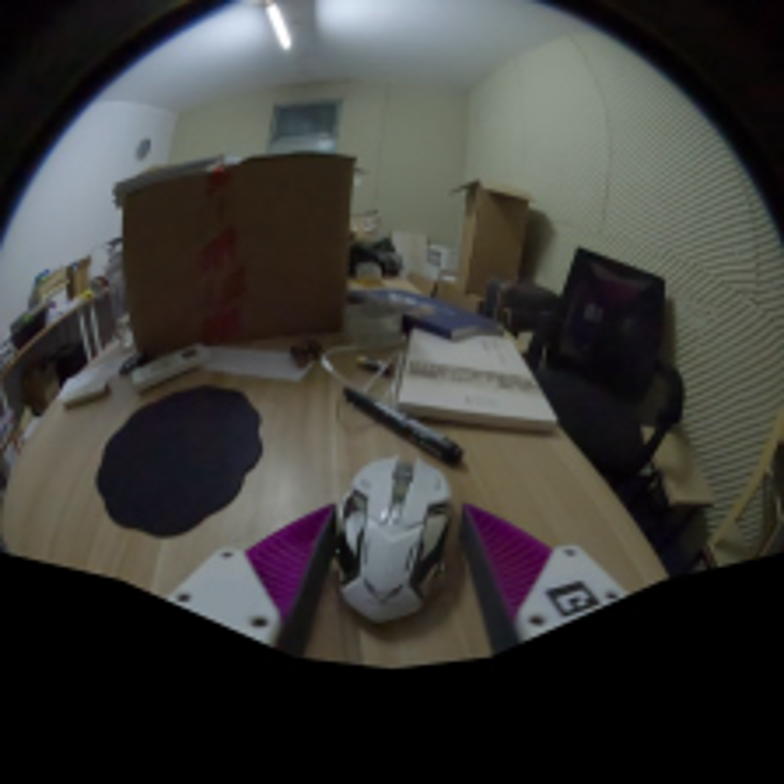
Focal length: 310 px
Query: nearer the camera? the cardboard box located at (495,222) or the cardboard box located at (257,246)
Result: The cardboard box located at (257,246)
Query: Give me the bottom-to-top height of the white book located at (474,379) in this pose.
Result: 0.7 in
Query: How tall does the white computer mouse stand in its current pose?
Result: 1.4 in
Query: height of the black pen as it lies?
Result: 0.6 in
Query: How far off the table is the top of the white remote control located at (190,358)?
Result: 0.6 in
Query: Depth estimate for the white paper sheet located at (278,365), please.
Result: 15.6 in
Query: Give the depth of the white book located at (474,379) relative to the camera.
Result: 14.0 in
